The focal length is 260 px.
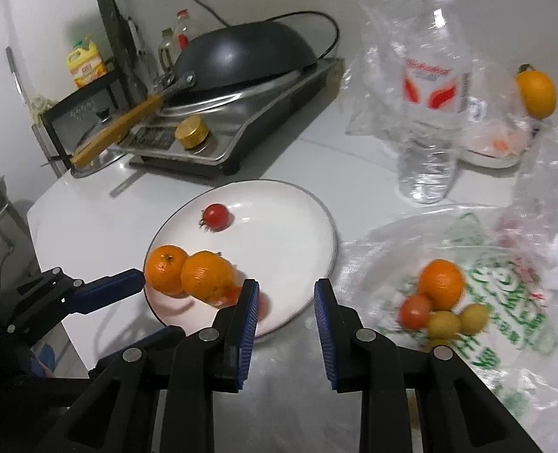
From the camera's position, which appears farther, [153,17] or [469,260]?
[153,17]

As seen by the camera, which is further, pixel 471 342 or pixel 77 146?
pixel 77 146

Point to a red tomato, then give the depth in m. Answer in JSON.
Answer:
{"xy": [415, 312], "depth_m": 0.155}

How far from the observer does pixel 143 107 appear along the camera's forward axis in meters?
0.348

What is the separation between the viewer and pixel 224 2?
0.502 metres

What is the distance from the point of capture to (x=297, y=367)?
166mm

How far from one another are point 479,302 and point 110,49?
1289 millimetres

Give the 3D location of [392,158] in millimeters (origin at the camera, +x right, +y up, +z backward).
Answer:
(154, 92, -318)

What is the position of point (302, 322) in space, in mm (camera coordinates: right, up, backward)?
(18, -74, -187)

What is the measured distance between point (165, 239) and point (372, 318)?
0.681ft

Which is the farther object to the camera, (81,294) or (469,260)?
(469,260)

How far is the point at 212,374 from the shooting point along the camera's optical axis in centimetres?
6.7

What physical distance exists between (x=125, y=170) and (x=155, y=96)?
0.567 feet

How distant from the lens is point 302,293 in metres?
0.193

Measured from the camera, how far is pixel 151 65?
0.781 metres

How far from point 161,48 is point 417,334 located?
90.9cm

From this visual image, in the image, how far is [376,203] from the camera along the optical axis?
0.878ft

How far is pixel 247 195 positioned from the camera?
27.7 centimetres
